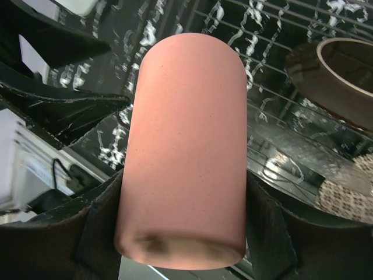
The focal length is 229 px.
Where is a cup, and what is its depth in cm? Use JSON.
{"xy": [186, 140], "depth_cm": 10.8}
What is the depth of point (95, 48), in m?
0.277
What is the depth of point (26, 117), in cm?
18.2
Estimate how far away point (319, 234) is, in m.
0.061
